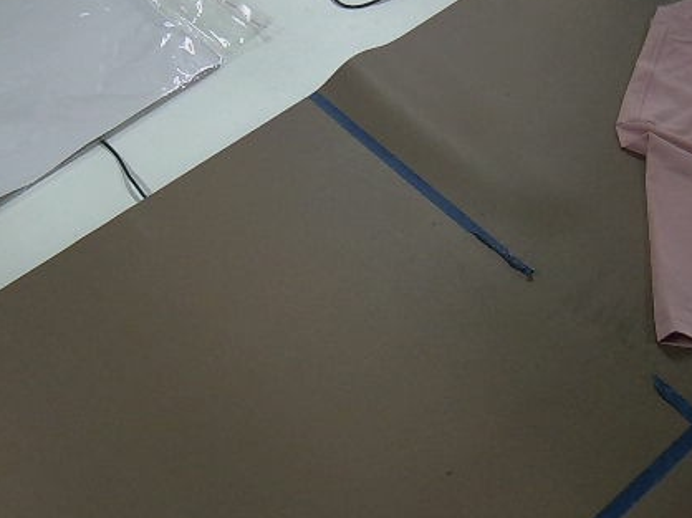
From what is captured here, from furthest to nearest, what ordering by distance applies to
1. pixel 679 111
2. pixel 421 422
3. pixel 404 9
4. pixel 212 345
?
pixel 404 9 > pixel 679 111 > pixel 212 345 > pixel 421 422

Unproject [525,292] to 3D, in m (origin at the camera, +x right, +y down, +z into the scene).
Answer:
(0.128, 0.024, 0.556)

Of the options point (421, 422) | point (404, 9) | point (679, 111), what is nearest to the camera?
point (421, 422)

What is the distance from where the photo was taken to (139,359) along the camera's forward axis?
1.775 feet

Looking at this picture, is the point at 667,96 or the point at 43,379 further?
the point at 667,96

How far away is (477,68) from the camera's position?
0.69 metres

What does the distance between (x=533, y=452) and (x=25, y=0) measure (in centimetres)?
78.0

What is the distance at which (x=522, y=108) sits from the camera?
65.5 centimetres

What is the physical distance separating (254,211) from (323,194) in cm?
5.7

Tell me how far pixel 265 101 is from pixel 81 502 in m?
0.47

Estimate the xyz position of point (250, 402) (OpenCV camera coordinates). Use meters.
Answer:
(-0.065, 0.098, 0.518)

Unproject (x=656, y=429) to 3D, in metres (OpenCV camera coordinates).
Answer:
(0.197, 0.109, 0.495)

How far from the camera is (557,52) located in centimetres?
69.1

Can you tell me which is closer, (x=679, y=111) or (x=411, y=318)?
(x=411, y=318)

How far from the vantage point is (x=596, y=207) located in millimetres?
595

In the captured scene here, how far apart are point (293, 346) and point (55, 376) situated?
0.17 metres

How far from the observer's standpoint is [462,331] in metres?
0.54

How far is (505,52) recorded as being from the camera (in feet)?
2.28

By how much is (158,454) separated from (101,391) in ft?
0.21

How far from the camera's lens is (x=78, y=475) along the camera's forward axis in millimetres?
495

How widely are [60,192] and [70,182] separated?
0.048 feet

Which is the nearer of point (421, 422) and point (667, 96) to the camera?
point (421, 422)

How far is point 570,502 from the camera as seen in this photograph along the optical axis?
0.47 m
